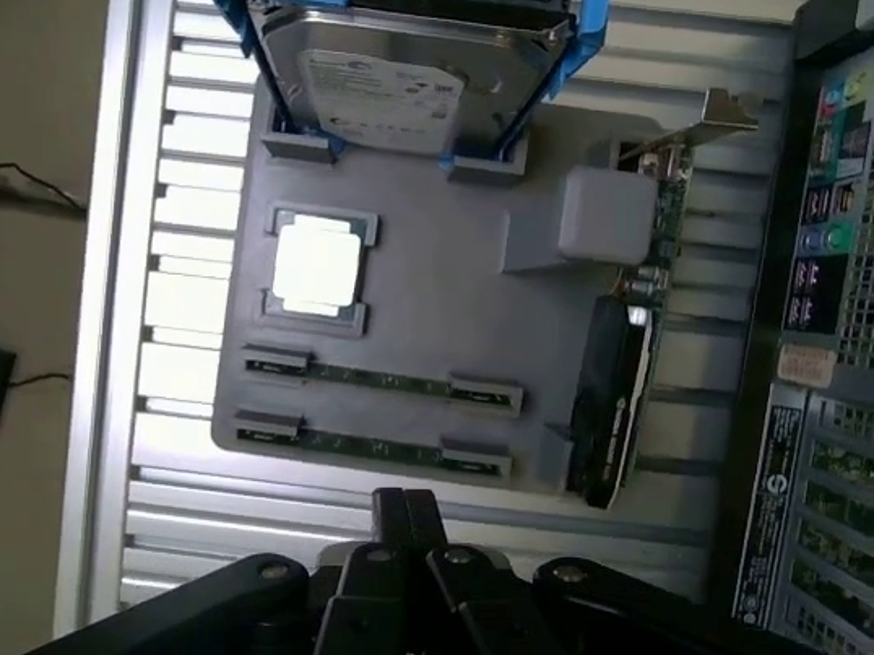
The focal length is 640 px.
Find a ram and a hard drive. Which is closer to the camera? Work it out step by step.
Ram: at (371, 444), depth ≈ 34.4 cm
Hard drive: at (397, 77), depth ≈ 23.0 cm
Depths: 23.0 < 34.4
Closer: hard drive
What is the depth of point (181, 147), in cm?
35.1
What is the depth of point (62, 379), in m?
1.224
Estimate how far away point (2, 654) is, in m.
1.269
